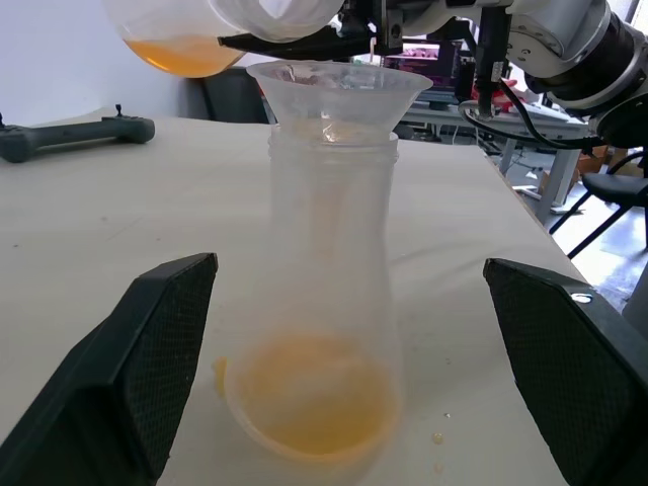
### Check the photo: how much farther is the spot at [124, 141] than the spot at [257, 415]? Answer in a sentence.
I'd say 0.476 m.

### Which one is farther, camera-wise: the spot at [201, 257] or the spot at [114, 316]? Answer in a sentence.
The spot at [201, 257] is the more distant one.

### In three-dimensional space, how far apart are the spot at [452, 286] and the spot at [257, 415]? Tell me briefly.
About 0.179 m, straight-line.

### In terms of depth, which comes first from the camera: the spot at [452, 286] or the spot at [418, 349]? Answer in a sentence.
The spot at [418, 349] sits closer.

